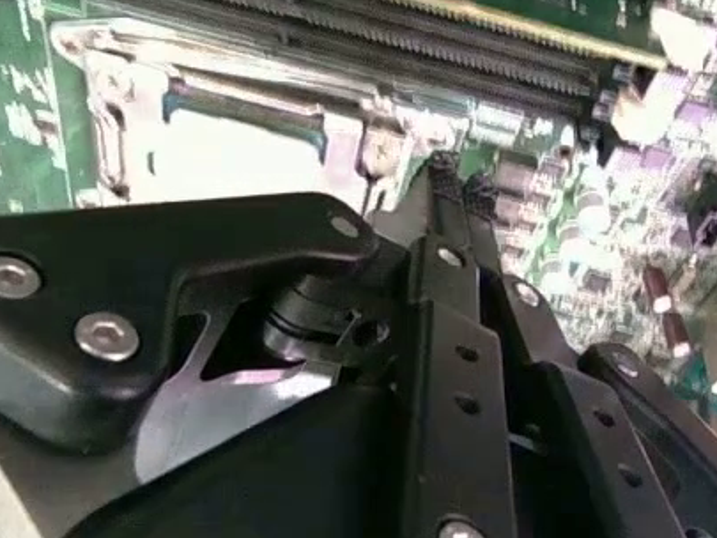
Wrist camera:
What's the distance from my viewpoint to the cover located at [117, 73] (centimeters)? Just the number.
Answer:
17.2
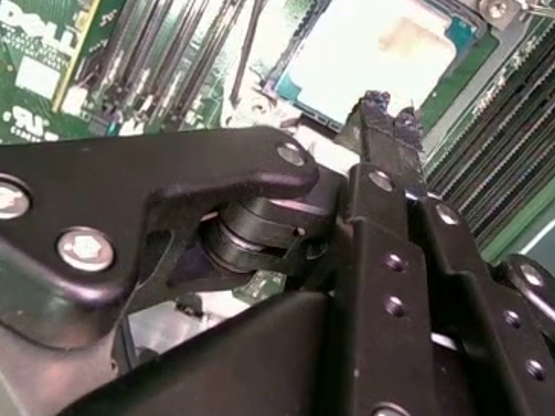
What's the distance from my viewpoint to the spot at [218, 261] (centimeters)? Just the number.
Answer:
11.1
